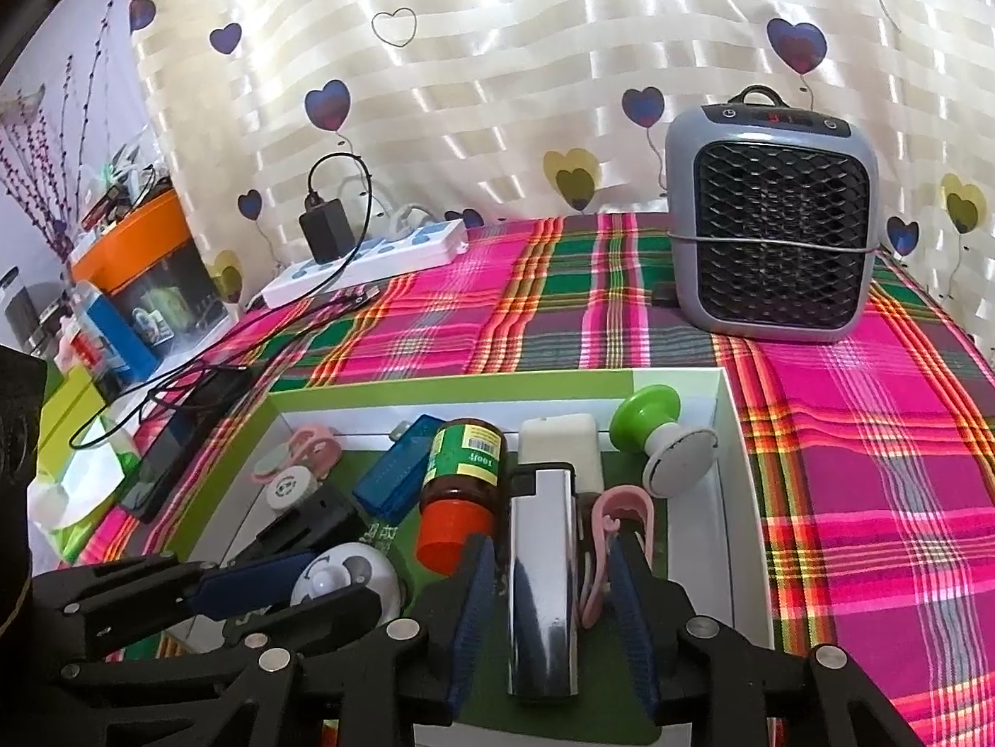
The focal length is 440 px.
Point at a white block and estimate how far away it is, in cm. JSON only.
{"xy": [558, 447], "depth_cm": 16.6}
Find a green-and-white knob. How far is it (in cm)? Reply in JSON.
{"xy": [657, 429], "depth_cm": 15.7}
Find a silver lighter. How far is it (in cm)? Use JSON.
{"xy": [542, 585], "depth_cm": 12.6}
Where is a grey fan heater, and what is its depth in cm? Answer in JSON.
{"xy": [771, 217], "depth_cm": 17.4}
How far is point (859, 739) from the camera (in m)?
0.05
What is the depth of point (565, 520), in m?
0.14
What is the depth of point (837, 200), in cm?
15.3
